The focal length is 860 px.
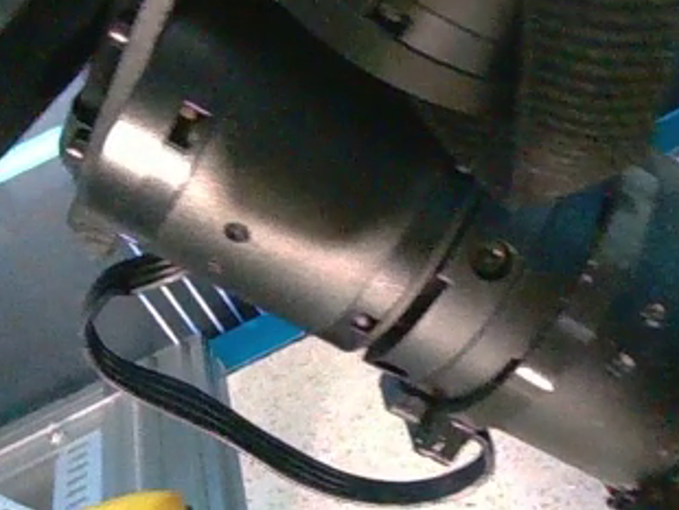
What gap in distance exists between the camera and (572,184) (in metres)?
0.098

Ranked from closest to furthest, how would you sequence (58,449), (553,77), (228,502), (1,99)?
1. (553,77)
2. (1,99)
3. (228,502)
4. (58,449)

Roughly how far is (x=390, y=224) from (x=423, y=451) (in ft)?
0.144

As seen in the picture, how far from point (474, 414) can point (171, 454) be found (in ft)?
1.752

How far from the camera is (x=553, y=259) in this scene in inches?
4.84

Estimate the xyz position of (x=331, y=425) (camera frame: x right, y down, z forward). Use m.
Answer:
(-0.004, 0.117, 0.599)

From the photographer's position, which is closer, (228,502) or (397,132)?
(397,132)

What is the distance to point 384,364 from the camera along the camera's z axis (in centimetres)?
13.5

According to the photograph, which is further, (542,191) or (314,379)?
(314,379)

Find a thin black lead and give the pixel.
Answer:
[266, 449]

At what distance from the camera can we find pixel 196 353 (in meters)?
0.713

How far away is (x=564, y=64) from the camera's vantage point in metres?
0.082

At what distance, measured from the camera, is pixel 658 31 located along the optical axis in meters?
0.079

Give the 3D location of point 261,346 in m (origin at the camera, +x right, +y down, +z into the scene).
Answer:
(-0.061, 0.073, 0.696)

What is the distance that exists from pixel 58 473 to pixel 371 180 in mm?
625

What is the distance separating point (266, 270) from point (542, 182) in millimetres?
43

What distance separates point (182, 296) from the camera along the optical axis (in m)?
0.712

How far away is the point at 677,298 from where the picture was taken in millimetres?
127
